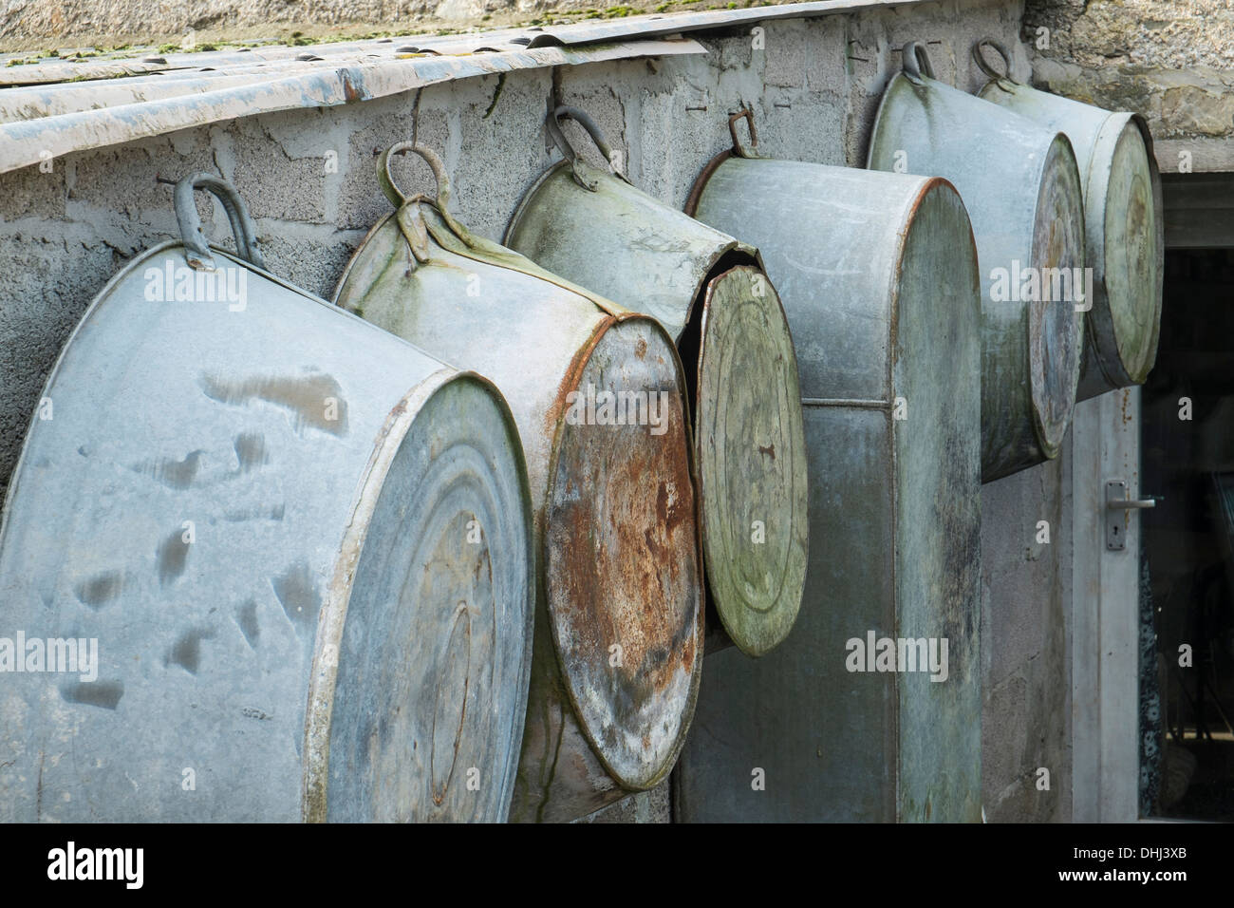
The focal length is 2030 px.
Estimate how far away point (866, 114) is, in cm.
347.9
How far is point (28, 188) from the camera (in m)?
1.862
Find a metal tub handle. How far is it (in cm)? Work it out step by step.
Position in the image: (407, 201)
Endpoints: (395, 143), (470, 247)
Apparent size = sqrt((470 - 395)^2 + (247 - 143)^2) = 128 px
Actual size ≈ 14.3 cm
Depth = focal length * actual size / apparent size = 2030 * 14.3 / 128 = 226.8 cm
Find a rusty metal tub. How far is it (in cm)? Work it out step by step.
Position in the image: (862, 504)
Endpoints: (847, 821), (871, 173)
Apparent size = sqrt((871 - 847)^2 + (821 - 173)^2) = 648 px
Actual size ≈ 91.3 cm
Depth = focal length * actual size / apparent size = 2030 * 91.3 / 648 = 286.0 cm
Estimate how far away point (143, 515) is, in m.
1.770
